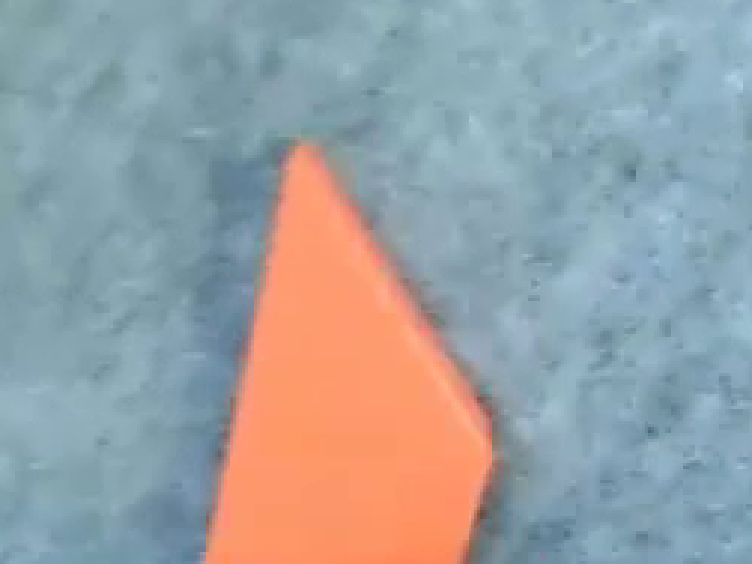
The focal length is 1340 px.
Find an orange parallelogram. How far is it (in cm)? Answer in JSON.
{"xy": [350, 481], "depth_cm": 13.2}
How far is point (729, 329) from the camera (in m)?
0.133
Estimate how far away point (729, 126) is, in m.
0.126
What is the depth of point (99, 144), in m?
0.129
